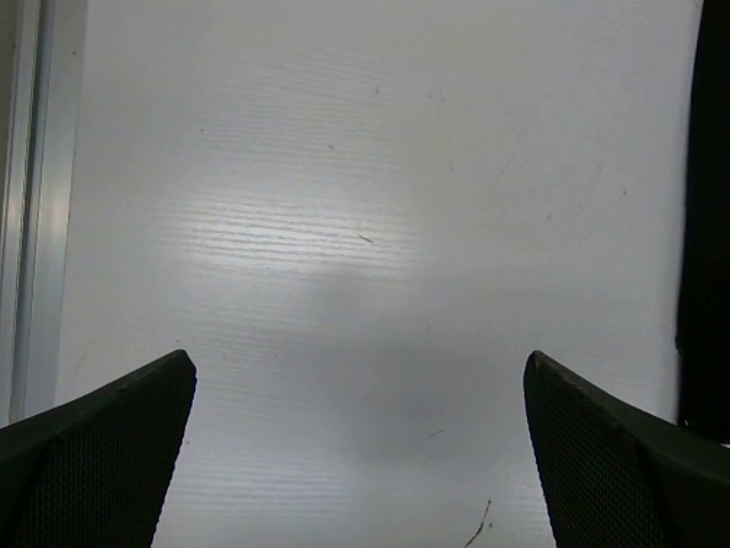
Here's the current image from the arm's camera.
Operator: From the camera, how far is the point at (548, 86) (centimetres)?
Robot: 35.4 centimetres
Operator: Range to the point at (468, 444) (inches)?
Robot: 13.8 inches
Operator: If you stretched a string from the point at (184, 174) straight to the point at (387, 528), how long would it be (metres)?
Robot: 0.250 metres
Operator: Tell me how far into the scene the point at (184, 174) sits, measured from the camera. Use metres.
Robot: 0.346 metres
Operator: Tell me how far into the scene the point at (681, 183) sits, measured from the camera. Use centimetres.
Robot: 35.6 centimetres
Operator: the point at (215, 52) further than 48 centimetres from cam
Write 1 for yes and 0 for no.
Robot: 0
